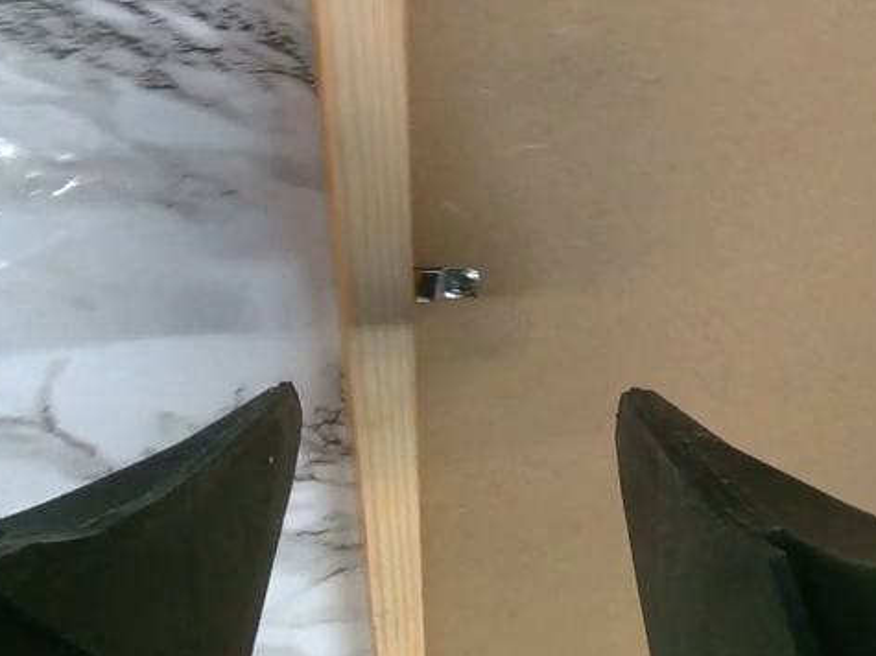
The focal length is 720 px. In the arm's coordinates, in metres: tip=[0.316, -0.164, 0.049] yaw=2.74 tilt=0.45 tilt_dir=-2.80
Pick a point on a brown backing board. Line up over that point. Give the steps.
Brown backing board: at (744, 122)
Spot straight below the gripper: (418, 319)
Offset right in the picture ≈ 0.084 m
Offset up in the picture ≈ 0.041 m
Picture right, in the arm's axes = (cos(yaw), sin(yaw)) = (cos(2.74), sin(2.74)) = (-0.920, 0.391)
Picture up, in the arm's axes = (-sin(yaw), cos(yaw)) = (-0.391, -0.920)
Move = offset right × picture right + offset up × picture up = 0.084 × (-0.920, 0.391) + 0.041 × (-0.391, -0.920) = (-0.093, -0.005) m
Goal = tip + move = (0.316, -0.164) + (-0.093, -0.005) = (0.223, -0.169) m
Distance to move = √((-0.093)² + (-0.005)²) = 0.093 m
Lined up already (within 0.02 m)? 0.093 ≥ 0.02, so no
